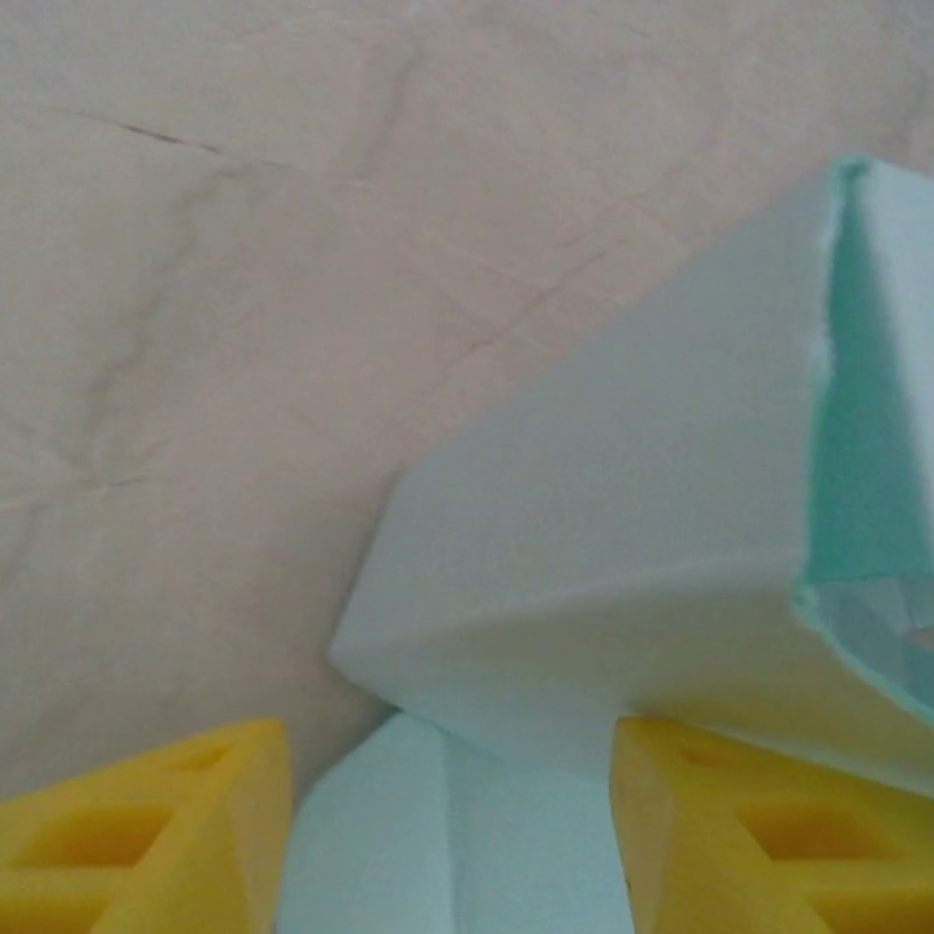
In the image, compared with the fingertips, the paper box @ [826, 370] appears higher.
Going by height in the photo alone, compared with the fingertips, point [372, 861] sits lower.
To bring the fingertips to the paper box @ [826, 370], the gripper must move 1.2 inches right, 2.0 inches up and 0.3 inches back.
